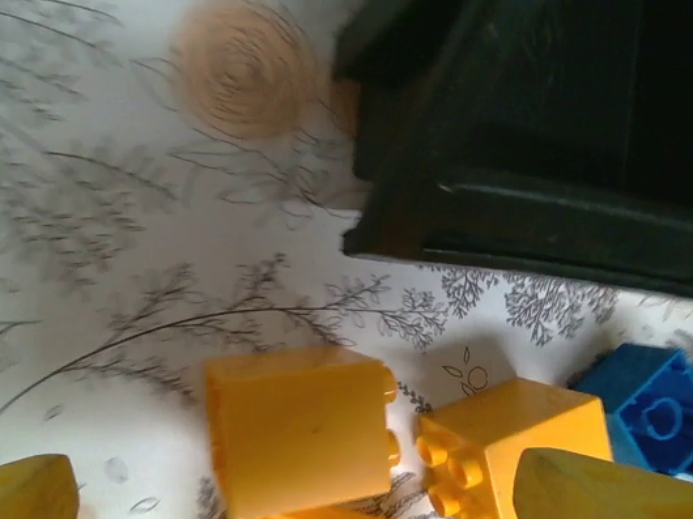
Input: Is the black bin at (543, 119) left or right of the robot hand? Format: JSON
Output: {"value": "right"}
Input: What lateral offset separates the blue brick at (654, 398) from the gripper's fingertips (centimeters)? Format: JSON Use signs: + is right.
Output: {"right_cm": 11.2}
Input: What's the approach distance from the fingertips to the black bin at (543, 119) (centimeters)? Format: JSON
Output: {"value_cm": 10.2}
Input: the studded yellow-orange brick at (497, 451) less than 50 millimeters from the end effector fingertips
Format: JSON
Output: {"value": false}
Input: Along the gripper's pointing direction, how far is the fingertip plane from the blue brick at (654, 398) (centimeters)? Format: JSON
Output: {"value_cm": 5.6}
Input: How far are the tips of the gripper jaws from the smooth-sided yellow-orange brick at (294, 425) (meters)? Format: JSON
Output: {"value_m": 0.019}
